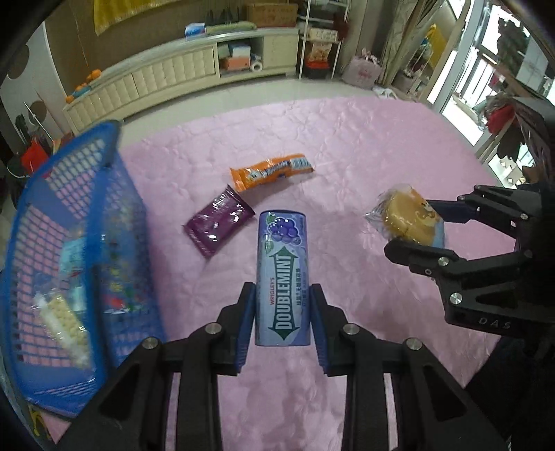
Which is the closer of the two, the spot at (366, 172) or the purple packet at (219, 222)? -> The purple packet at (219, 222) is nearer.
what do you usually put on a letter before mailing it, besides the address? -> A postage stamp
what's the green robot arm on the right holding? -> The arm is black; it's holding a clear pack.
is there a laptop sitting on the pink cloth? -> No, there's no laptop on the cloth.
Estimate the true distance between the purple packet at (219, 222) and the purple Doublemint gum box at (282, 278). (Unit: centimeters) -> I get 14.5 cm.
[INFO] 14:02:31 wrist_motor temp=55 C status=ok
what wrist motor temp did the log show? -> 55 C
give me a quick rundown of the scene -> A table covered in pink cloth has a few small packets on it, with a blue patterned open box on the left. Black gripper fingers come in from the bottom around a gum container, and another black robot gripper on the right holds a clear pack. Shelving and household clutter sit in the background.
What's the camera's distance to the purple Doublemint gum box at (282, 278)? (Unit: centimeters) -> It's roughly 11.2 cm from the lens.
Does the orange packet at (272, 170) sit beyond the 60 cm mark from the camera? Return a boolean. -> false
